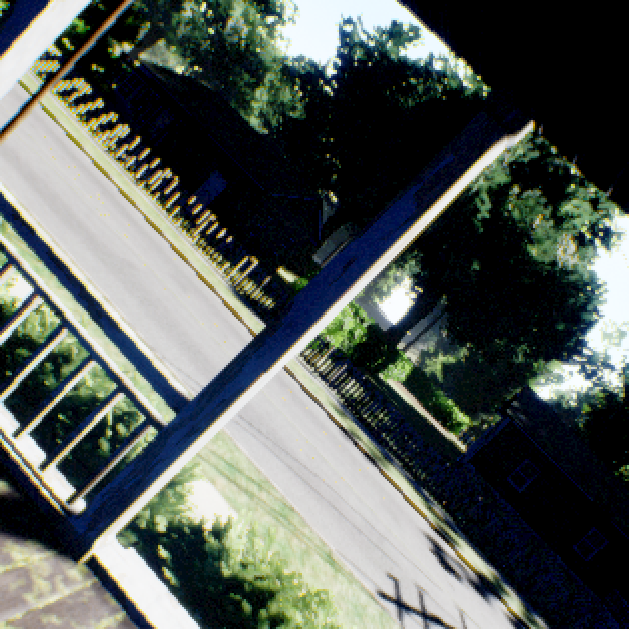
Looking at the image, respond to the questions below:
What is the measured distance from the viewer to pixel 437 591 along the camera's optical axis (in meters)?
12.8

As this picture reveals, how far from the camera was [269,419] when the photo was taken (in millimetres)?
13418

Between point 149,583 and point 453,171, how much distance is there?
2.95 m

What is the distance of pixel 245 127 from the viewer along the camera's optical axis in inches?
1705

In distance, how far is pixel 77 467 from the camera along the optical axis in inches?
235

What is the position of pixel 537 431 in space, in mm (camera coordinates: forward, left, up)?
(33484, -12220, -6460)

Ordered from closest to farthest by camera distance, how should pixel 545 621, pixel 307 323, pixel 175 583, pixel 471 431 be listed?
1. pixel 307 323
2. pixel 175 583
3. pixel 545 621
4. pixel 471 431

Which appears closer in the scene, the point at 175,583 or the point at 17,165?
the point at 175,583

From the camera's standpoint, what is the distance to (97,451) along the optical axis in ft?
19.5

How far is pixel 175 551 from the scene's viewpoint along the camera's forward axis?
19.0 feet

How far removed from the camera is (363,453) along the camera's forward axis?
18560mm

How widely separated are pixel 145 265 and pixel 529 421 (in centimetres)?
2500

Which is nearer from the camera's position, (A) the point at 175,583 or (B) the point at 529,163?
(A) the point at 175,583

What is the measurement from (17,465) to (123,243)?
12.6m

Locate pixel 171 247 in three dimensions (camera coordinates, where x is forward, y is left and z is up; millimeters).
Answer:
(20929, 4400, 1974)

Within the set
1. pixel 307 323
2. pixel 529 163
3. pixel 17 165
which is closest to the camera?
pixel 307 323

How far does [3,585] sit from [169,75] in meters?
41.5

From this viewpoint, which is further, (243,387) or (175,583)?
(175,583)

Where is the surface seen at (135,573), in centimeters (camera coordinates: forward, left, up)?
(376, 105, -156)

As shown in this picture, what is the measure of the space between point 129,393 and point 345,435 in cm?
1542

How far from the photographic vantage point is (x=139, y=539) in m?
5.80

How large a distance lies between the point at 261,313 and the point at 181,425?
2015cm

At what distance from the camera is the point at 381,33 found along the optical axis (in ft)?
204
